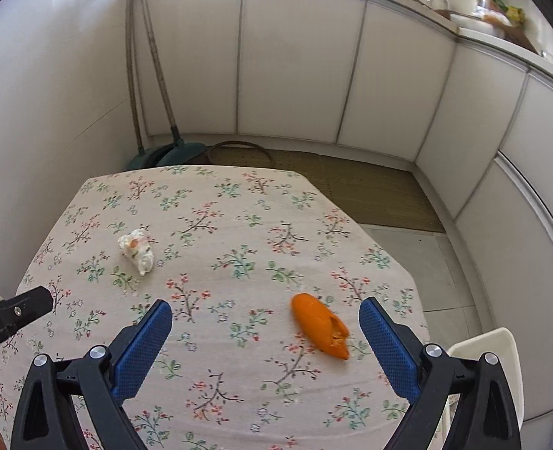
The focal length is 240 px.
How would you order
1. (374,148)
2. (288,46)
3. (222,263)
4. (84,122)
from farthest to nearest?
(374,148) → (288,46) → (84,122) → (222,263)

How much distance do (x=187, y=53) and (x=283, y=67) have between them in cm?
33.7

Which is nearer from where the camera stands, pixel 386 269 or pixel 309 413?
pixel 309 413

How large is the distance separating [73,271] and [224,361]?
245 mm

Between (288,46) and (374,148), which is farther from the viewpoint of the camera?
(374,148)

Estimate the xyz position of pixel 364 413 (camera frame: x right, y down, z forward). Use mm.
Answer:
(93, 189, 172)

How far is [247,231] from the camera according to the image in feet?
1.03

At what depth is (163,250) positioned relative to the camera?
274mm

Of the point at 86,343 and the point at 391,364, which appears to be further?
the point at 86,343

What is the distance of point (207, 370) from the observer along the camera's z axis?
19.4 cm

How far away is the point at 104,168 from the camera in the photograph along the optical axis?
59.7cm

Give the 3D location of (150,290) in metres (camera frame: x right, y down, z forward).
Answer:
(-0.147, 0.075, 0.242)

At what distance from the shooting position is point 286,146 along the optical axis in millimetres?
954

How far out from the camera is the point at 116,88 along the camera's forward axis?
55.6 centimetres

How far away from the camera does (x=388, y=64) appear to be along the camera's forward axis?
0.64m

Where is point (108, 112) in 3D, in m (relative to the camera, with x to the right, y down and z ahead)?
(-0.531, -0.371, 0.555)

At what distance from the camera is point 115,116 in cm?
59.4

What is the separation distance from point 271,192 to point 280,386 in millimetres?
273

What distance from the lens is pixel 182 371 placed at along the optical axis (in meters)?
0.19

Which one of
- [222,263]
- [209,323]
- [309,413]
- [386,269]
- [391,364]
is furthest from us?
[386,269]

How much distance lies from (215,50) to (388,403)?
95.9 cm

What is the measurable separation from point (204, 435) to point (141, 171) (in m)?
0.41

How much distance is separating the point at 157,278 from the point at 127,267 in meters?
0.05
